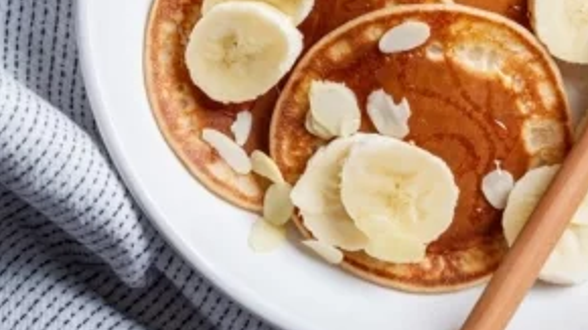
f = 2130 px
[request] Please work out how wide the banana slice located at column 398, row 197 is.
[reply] 30 millimeters or so.
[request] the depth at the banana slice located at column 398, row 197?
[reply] Close to 593 millimeters.
